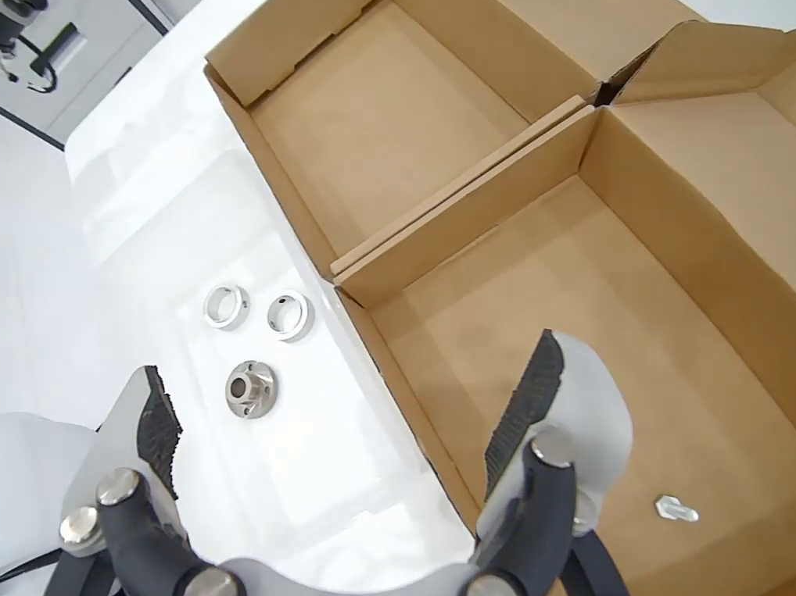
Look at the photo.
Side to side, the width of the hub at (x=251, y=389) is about 4.8 cm.
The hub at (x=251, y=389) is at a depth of 34.0 cm.
